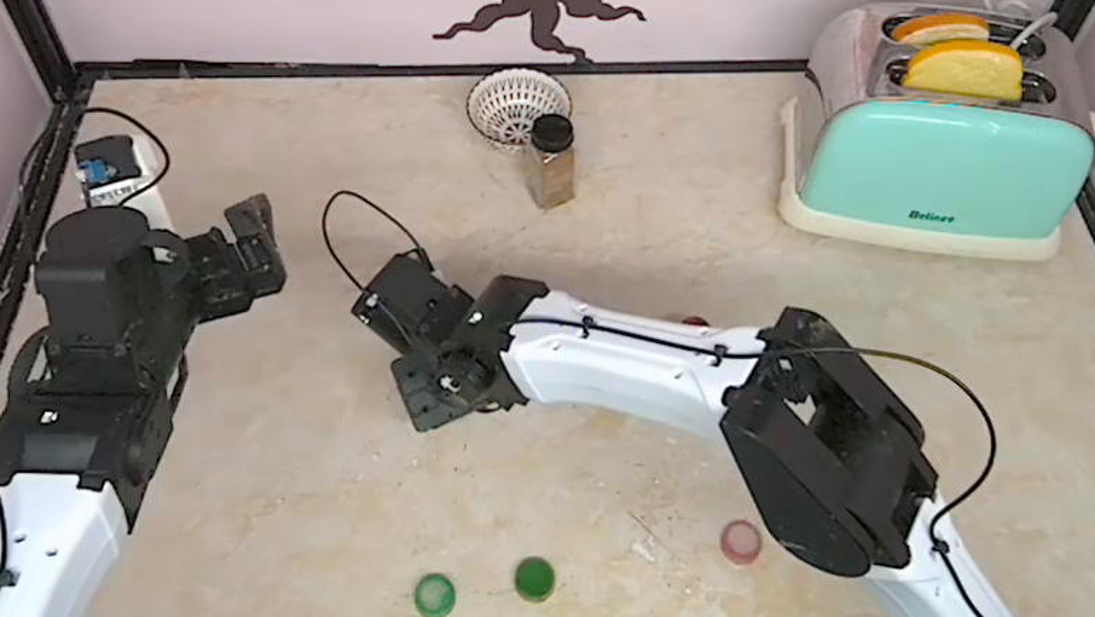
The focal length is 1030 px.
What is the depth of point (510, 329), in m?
0.694
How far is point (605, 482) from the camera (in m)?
0.916
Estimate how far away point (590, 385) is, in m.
0.655
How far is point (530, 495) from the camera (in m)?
0.906
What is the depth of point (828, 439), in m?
0.591
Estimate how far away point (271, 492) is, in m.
0.907
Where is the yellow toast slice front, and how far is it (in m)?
(980, 70), 0.953 m
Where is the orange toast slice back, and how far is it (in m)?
(929, 27), 0.985 m
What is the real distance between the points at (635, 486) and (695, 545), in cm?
7.0
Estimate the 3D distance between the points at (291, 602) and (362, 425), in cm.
16.4
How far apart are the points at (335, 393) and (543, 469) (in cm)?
20.9
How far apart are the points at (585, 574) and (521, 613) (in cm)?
6.1
